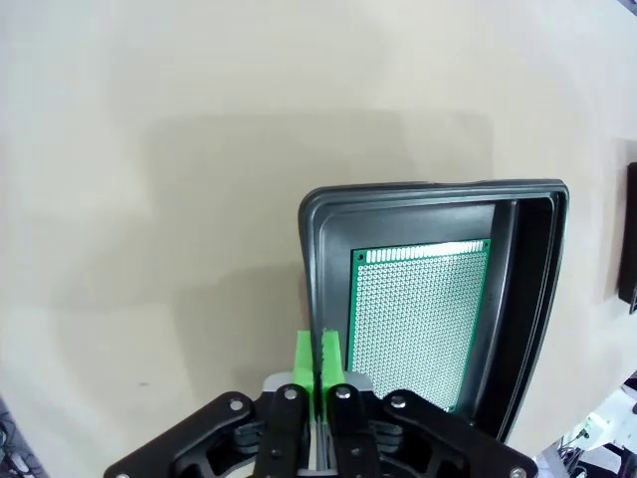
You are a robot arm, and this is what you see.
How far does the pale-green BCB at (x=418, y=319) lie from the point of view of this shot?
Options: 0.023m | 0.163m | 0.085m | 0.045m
0.163m
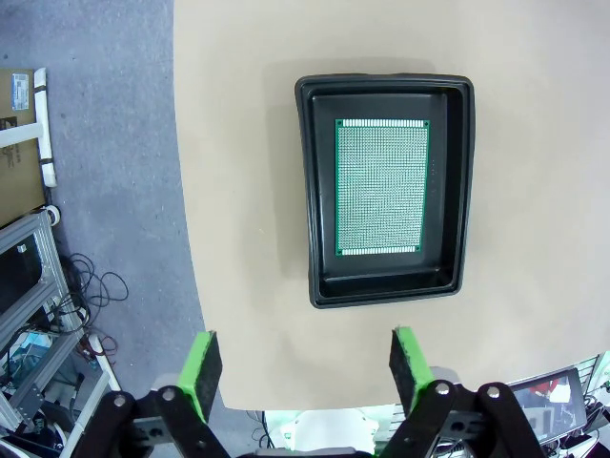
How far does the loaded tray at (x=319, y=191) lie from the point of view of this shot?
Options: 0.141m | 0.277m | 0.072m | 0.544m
0.277m
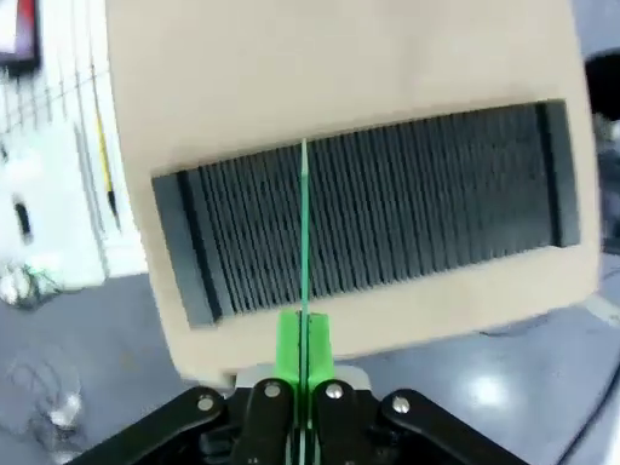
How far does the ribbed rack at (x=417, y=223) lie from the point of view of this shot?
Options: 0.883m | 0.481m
0.481m
